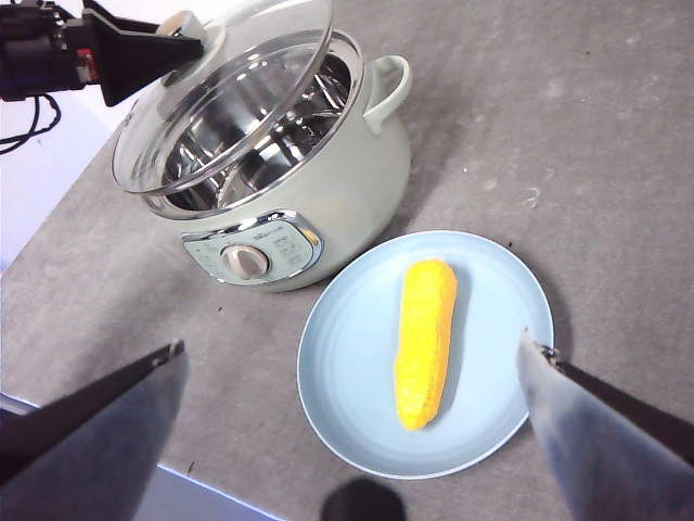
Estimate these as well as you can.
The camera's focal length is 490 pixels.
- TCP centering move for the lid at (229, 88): Left 128mm, then up 53mm
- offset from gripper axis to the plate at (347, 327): Left 6mm, then down 135mm
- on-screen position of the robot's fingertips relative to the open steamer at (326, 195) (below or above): Below
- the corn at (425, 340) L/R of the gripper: Right
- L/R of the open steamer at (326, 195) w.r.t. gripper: Left
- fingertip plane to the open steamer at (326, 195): 268mm
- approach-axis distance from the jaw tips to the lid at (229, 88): 415mm
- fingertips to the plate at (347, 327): 289mm
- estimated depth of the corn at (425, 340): 350mm
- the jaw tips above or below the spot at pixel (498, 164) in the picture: Below
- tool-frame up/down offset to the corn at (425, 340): Down 108mm
